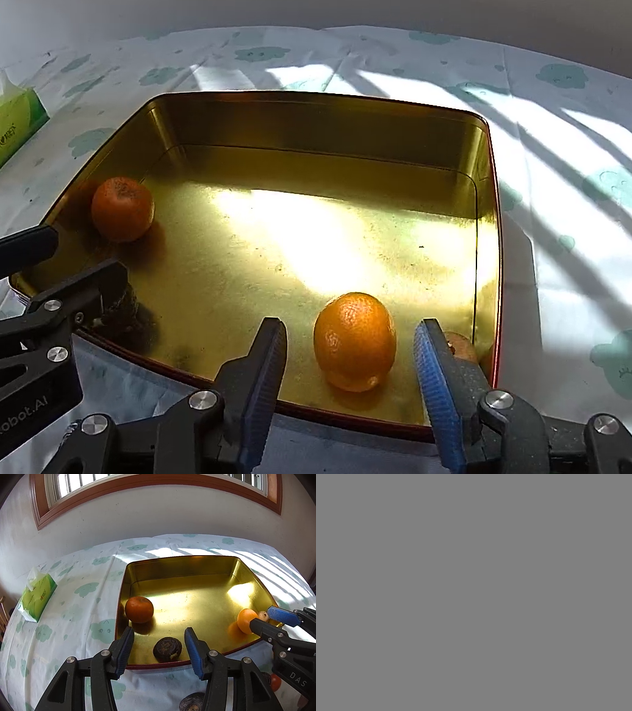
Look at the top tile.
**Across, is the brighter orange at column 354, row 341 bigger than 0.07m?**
no

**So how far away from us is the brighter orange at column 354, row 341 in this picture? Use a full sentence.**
The depth of the brighter orange at column 354, row 341 is 0.137m.

